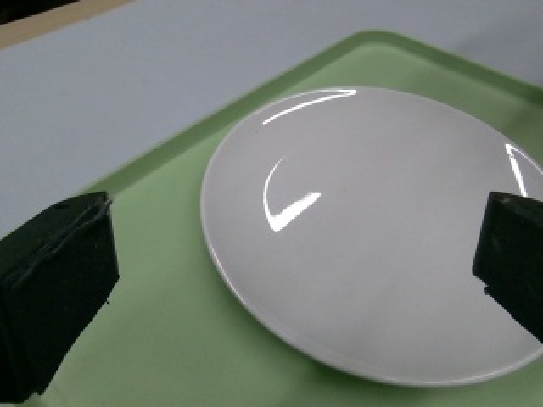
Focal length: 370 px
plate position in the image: column 377, row 229
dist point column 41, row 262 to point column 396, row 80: 12.0 in
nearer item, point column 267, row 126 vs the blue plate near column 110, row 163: not in this picture
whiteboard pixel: not found
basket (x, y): basket not visible
